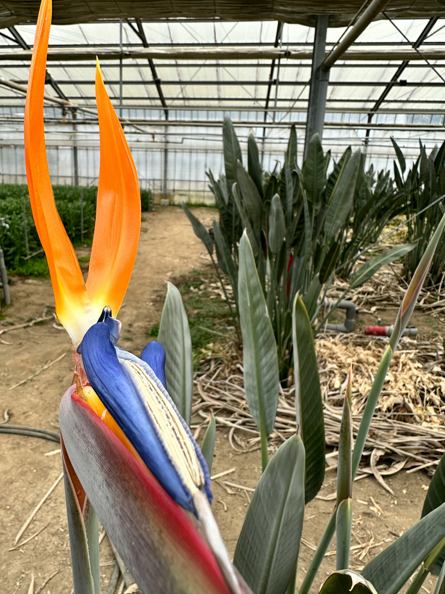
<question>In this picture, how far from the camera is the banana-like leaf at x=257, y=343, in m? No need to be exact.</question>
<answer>1.03m</answer>
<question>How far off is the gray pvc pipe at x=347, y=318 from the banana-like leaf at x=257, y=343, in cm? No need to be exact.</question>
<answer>229cm</answer>
